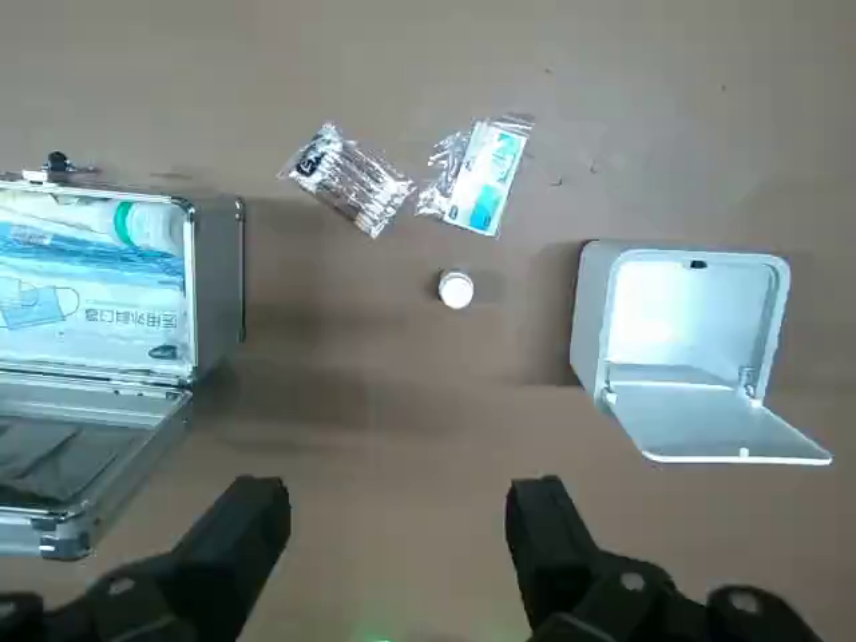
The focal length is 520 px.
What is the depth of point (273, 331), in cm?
55.7
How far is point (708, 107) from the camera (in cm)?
49.0
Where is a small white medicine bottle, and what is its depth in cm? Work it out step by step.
Pixel: (458, 289)
Edge pixels: (456, 272), (456, 309)
Size in the image = 309 - 272 = 37 px
True size: about 3.6 cm
Distance from the camera = focal length * true size / size in the image = 520 * 3.6 / 37 = 50.6 cm
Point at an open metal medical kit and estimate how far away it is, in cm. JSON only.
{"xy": [94, 308], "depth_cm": 49.7}
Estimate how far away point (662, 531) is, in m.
0.61
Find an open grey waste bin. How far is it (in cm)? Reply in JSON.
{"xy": [669, 352], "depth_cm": 54.9}
